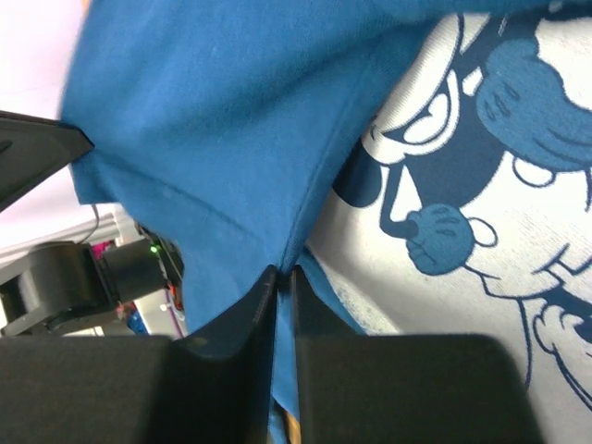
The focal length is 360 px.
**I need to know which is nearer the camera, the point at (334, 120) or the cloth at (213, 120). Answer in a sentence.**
Of the cloth at (213, 120) and the point at (334, 120), the one nearer the lens is the point at (334, 120).

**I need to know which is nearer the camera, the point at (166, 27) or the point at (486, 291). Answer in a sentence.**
Of the point at (486, 291) and the point at (166, 27), the one nearer the lens is the point at (486, 291).

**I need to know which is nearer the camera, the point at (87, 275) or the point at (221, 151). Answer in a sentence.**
Of the point at (221, 151) and the point at (87, 275), the one nearer the lens is the point at (221, 151).

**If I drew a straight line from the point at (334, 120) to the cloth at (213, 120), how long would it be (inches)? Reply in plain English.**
Straight-line distance, the point at (334, 120) to the cloth at (213, 120): 2.4 in.

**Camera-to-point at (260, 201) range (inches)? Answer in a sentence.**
The photo places the point at (260, 201) at a depth of 6.2 in.

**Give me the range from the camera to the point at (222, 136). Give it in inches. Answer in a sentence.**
The depth at the point at (222, 136) is 6.2 in.

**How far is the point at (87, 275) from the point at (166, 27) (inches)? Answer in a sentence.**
The straight-line distance between the point at (87, 275) and the point at (166, 27) is 11.1 in.

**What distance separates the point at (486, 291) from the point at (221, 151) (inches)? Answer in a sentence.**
The point at (486, 291) and the point at (221, 151) are 4.7 in apart.

